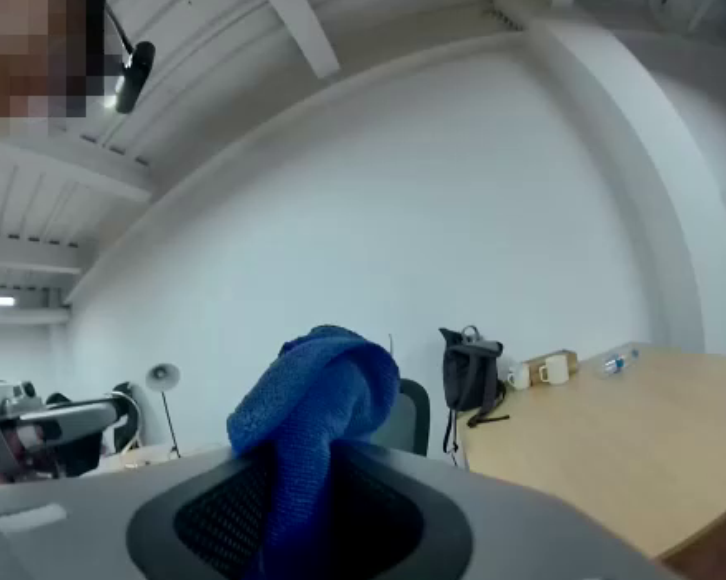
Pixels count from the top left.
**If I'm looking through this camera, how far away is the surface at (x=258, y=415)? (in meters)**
~0.082 meters

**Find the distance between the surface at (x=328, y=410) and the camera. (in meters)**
~0.093 meters

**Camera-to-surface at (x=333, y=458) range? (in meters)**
~0.086 meters

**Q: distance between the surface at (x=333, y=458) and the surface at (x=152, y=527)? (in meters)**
~0.070 meters

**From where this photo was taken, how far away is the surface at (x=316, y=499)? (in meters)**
~0.078 meters

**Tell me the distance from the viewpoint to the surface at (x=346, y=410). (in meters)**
~0.097 meters

